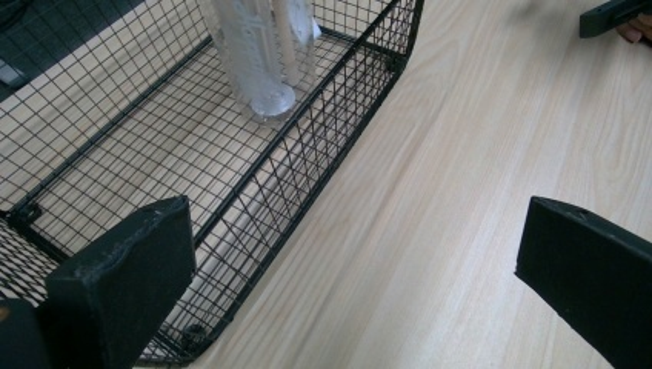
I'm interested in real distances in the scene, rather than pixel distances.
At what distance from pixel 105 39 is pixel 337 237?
0.353 meters

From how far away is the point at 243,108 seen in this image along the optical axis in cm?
28.5

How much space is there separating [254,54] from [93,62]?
0.248 m

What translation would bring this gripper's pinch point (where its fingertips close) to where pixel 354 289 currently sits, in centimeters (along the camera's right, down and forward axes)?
(1.1, 6.7, 12.4)

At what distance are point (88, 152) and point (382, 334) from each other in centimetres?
29.9

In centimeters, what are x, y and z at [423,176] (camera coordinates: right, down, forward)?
(8.2, -0.7, 28.0)

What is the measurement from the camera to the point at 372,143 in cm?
29.9

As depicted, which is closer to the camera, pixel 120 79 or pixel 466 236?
pixel 466 236

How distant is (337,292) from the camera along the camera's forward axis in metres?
0.237

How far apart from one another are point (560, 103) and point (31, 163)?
1.598 feet

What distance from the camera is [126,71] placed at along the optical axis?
0.353 m

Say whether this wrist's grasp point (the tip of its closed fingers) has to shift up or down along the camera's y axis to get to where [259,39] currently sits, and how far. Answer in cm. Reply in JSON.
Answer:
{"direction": "up", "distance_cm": 10.3}

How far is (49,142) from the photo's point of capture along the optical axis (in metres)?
0.305

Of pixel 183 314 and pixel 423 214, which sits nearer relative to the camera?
pixel 183 314

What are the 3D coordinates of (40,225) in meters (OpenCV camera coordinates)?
(-0.233, 0.033, 0.270)

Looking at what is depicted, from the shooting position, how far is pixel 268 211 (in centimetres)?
27.0

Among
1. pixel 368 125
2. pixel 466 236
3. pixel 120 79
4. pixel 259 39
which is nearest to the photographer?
pixel 259 39

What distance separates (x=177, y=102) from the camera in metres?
0.332

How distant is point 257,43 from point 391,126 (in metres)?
0.142

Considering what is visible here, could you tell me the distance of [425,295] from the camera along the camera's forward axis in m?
0.233

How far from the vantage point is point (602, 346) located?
6.9 cm

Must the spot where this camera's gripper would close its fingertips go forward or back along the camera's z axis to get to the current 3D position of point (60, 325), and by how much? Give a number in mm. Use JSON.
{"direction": "back", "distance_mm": 60}

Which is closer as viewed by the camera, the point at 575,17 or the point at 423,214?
the point at 423,214

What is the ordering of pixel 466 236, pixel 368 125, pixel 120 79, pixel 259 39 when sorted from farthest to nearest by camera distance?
pixel 120 79 → pixel 368 125 → pixel 466 236 → pixel 259 39

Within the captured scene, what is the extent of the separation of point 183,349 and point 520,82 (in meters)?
0.368

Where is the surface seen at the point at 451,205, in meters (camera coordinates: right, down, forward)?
(0.100, 0.016, 0.266)

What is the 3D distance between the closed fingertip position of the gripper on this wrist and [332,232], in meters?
0.148
